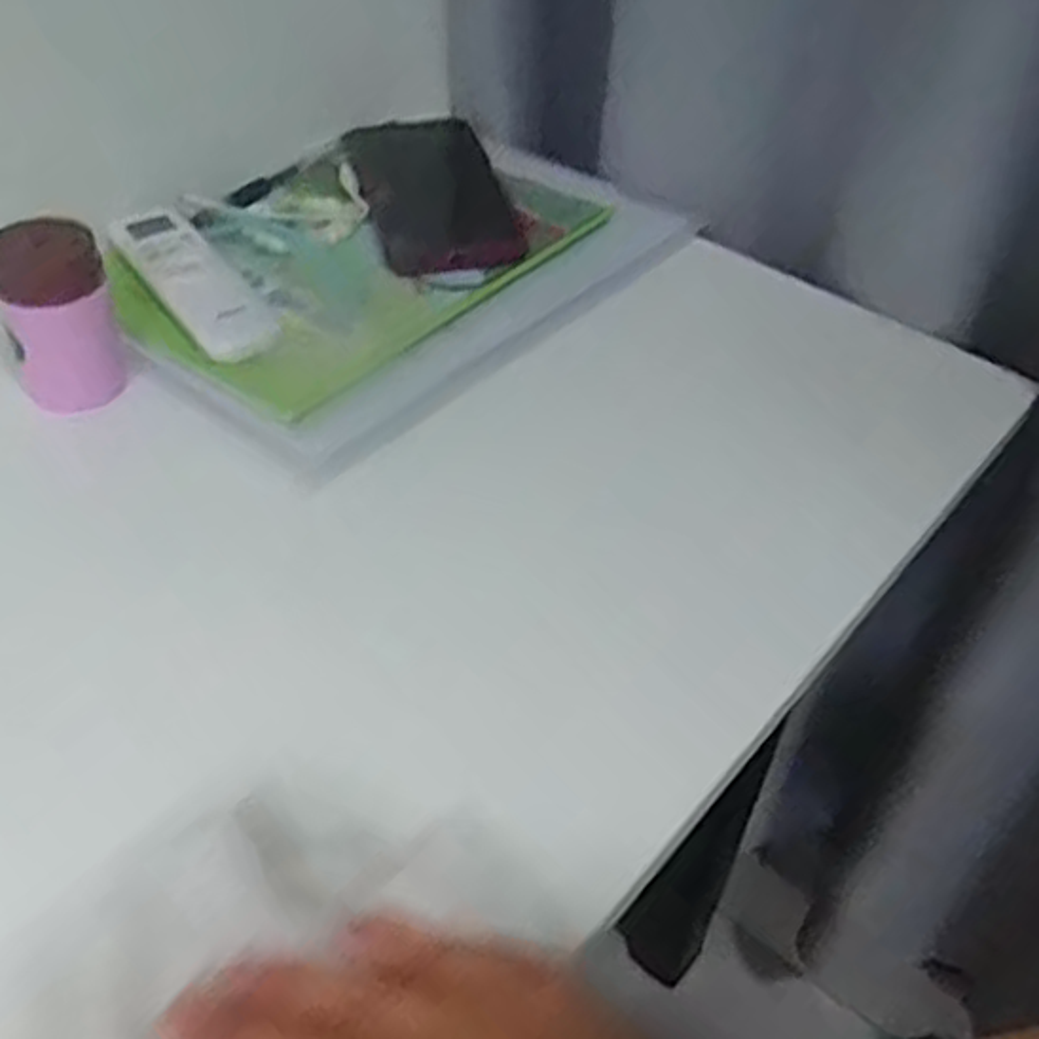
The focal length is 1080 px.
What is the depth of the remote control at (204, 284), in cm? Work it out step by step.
Edges: (135, 215), (258, 355)
Real size across the line of sight ~ 9.6 cm
Size in pixels = sqrt((258 - 135)**2 + (355 - 215)**2) = 186 px
Distance = focal length * real size / size in pixels = 1080 * 9.6 / 186 = 55.7 cm
